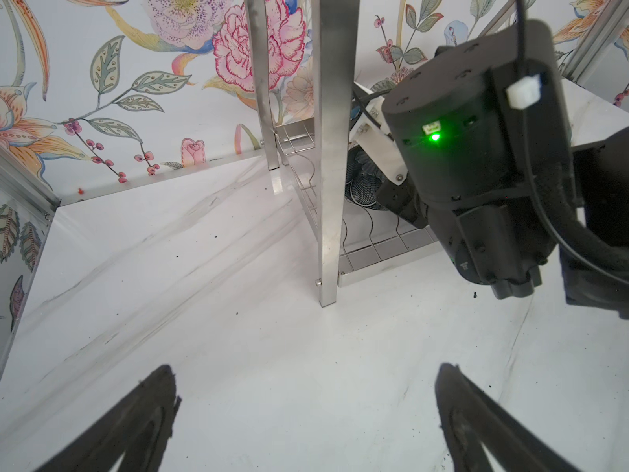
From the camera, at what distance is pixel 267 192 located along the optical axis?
45.8 cm

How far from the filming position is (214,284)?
366 mm

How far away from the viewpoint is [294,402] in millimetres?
289

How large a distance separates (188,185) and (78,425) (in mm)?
338

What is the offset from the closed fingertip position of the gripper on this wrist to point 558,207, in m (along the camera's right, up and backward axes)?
(0.112, 0.061, -0.026)

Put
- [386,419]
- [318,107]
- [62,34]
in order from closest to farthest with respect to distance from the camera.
[318,107]
[386,419]
[62,34]

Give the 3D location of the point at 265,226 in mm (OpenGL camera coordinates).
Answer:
(-78, 14, -418)

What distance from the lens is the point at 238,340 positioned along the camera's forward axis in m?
0.33

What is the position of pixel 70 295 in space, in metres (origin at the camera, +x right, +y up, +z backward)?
(-0.340, -0.078, -0.359)

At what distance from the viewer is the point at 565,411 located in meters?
0.28

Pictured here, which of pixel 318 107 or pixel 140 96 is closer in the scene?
pixel 318 107

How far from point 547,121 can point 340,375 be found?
0.28 metres

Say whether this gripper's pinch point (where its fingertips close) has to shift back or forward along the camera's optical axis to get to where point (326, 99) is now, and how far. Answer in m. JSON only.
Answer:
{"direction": "forward", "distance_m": 0.045}

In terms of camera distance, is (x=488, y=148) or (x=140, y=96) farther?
(x=140, y=96)

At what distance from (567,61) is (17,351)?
1.18m

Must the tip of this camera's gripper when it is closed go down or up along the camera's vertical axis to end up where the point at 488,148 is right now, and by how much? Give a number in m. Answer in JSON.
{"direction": "up", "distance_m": 0.086}

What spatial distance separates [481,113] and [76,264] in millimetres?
517

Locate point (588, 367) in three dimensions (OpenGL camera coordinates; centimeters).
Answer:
(29.9, -13.4, -30.3)

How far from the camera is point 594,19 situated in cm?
59.2

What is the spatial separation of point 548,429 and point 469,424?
11.75 inches

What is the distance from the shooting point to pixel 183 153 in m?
0.51

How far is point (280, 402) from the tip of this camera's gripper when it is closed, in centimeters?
23.0

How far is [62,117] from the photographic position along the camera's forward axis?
400mm

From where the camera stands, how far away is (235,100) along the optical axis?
1.557ft

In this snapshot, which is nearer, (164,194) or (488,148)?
(488,148)

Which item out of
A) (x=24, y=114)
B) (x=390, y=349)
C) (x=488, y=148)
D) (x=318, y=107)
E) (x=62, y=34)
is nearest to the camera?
(x=488, y=148)

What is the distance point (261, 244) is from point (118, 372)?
0.22 m
